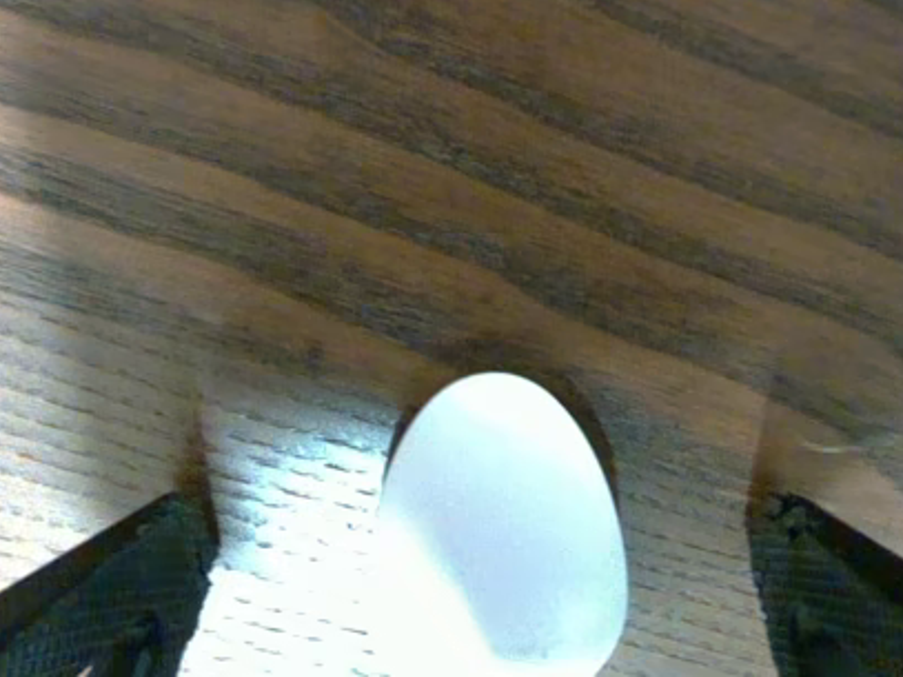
How far left or right should I steer the arm to line up with the white spoon at [500, 587] (metres)?
0.004 m to the right

Please report the up or down distance, in the wrist camera image, between the gripper's pointing line and the white spoon at [500, 587]. I need it in metres.
0.008 m down

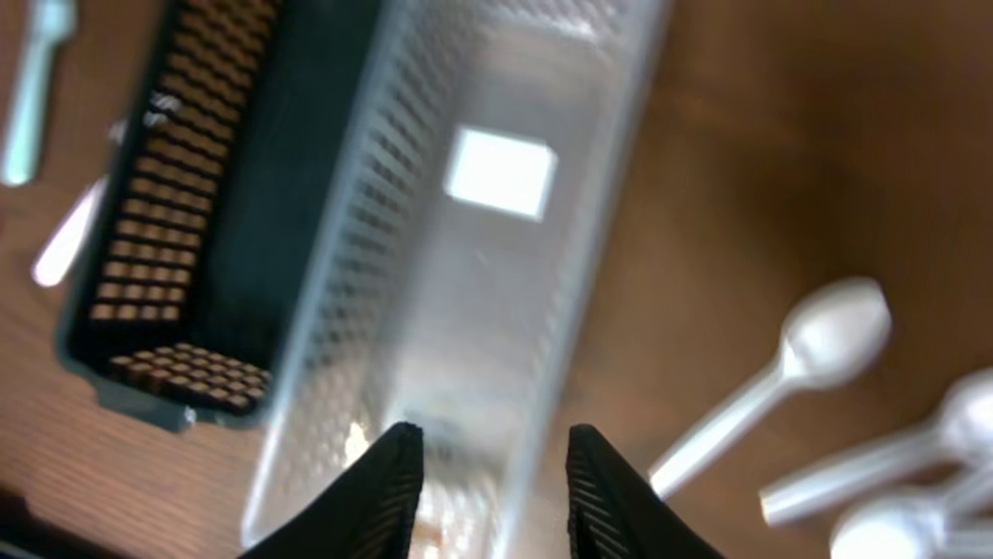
How far left or right should I steer the arm to line up with the white spoon at [905, 527] (metres)?
0.232 m to the right

Please report the up or down distance, in the wrist camera image, between the gripper's pointing line and the white spoon at [905, 527]. I need it in metres.
0.174 m down

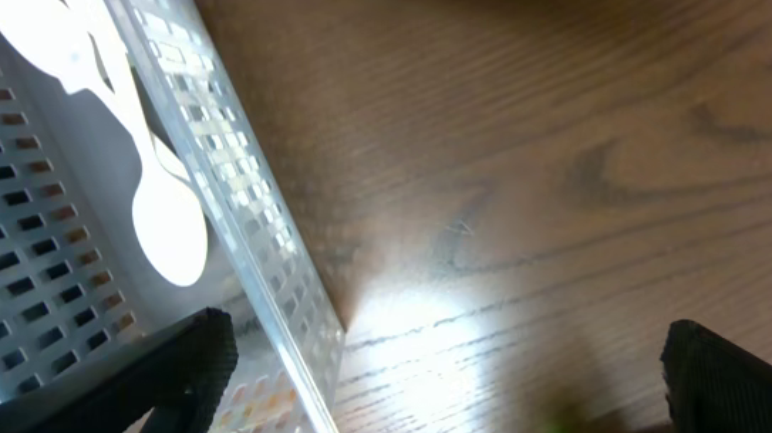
How far left or right should I steer the arm to line up with the white spoon at [37, 23] (metres)?
0.206 m to the left

Please report the up or down distance, in the wrist camera image, between the gripper's pointing line and the white spoon at [37, 23]. I need it in metres.
0.049 m up

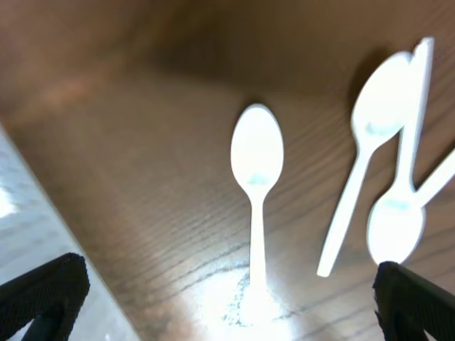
How far left or right should I steer the arm to line up with the white spoon at [396, 219] (metres)?
0.128 m to the right

